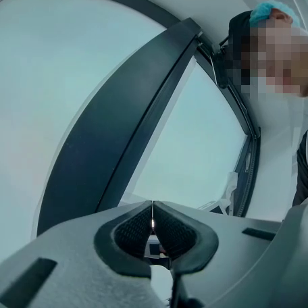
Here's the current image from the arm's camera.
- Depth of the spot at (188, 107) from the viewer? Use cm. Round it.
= 43
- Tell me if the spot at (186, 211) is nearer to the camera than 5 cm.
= no
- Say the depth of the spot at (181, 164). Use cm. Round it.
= 46
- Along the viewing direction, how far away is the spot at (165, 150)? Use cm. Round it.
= 42
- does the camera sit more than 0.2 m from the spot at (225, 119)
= yes
